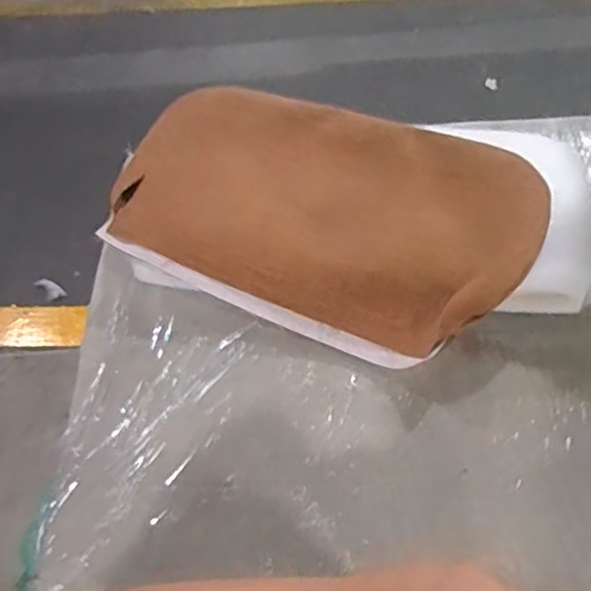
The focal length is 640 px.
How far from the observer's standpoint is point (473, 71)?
6.184 feet

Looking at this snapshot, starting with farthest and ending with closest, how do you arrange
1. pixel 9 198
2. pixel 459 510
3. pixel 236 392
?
pixel 9 198
pixel 236 392
pixel 459 510

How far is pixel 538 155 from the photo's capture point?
644mm

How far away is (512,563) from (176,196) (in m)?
0.467

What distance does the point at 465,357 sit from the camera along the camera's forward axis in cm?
63.5

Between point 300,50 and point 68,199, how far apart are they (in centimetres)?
88.1

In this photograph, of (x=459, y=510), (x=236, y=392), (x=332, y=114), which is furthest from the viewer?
(x=332, y=114)

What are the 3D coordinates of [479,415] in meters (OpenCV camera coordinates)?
(0.174, 0.113, 0.607)

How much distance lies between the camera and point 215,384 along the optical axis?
0.639 m

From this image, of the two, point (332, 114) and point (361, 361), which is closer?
point (361, 361)

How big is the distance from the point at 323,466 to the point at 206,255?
0.773ft

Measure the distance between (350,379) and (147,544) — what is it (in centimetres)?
23.6

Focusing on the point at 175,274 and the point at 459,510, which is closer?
the point at 459,510

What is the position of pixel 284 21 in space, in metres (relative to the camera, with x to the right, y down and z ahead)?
(-0.036, -0.924, 2.143)

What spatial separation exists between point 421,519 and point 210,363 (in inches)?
9.77

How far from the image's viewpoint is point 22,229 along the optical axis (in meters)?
1.906

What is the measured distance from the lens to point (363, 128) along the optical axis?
0.692 m

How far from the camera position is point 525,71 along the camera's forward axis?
6.022 ft

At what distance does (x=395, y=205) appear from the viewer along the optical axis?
65.4cm

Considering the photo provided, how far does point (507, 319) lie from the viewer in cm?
66.1

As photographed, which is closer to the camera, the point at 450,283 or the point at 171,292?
the point at 450,283

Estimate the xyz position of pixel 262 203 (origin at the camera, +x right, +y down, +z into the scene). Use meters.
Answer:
(-0.035, -0.096, 0.664)

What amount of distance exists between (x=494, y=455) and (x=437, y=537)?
0.299 ft
